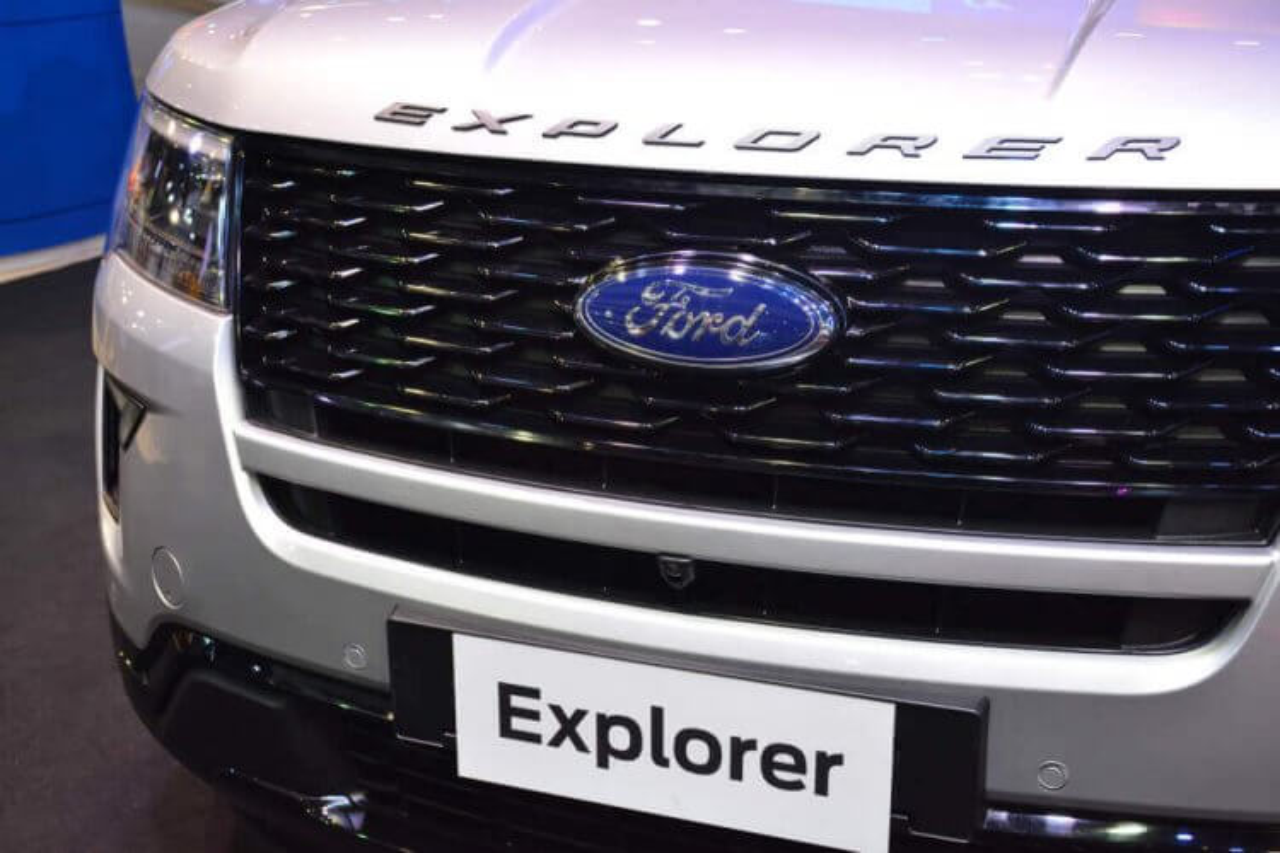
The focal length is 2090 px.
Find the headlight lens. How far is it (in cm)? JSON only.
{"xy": [176, 205], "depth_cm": 212.5}
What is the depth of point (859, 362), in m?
1.807
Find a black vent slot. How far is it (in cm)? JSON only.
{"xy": [760, 587], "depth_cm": 189.6}
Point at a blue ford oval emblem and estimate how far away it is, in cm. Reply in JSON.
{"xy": [707, 311], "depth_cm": 181.9}
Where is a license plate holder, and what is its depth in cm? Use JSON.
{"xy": [915, 763], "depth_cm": 182.4}
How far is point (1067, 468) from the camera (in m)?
1.790
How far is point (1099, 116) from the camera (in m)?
1.739
